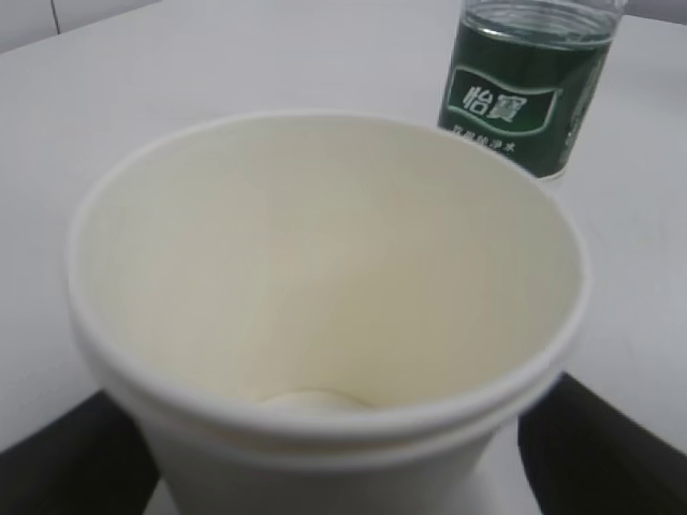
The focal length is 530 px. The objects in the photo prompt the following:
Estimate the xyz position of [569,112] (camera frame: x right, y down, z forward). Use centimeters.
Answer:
(8.3, -4.7, 19.7)

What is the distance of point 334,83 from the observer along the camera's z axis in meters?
0.36

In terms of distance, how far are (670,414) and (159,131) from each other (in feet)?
0.84

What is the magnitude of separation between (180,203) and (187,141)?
12 millimetres

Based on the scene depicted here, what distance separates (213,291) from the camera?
114 mm

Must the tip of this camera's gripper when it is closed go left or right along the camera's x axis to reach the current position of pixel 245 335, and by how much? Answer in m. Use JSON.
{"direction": "left", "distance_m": 0.026}

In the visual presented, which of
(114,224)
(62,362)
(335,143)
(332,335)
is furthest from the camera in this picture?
(62,362)

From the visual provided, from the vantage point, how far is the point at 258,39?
1.398ft

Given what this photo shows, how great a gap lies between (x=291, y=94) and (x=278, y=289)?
0.24m

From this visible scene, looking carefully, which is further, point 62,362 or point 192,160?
point 62,362

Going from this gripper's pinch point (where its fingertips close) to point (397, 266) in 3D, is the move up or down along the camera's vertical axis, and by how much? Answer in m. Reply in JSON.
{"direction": "up", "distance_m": 0.025}

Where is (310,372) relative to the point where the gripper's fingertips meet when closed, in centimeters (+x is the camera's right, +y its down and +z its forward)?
(-1.2, 0.5, 2.3)

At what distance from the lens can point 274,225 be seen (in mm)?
116

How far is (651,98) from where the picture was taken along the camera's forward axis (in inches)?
15.24

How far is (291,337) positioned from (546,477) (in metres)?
0.07

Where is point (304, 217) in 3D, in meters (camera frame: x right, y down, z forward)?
(-0.009, -0.005, 0.116)

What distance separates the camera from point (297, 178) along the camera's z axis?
0.11 meters

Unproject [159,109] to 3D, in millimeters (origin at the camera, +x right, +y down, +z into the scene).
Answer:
(-106, -74, 303)

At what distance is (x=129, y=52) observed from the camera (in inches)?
14.81

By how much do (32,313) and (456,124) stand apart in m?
0.17

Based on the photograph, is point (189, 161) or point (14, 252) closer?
point (189, 161)

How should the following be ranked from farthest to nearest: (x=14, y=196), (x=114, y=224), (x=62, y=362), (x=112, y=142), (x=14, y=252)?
(x=112, y=142), (x=14, y=196), (x=14, y=252), (x=62, y=362), (x=114, y=224)

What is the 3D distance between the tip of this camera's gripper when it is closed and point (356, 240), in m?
0.03

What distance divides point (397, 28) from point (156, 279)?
0.45 m

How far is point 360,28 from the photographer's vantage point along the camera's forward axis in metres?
0.48

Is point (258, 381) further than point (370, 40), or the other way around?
point (370, 40)

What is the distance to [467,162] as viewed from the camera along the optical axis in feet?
0.33
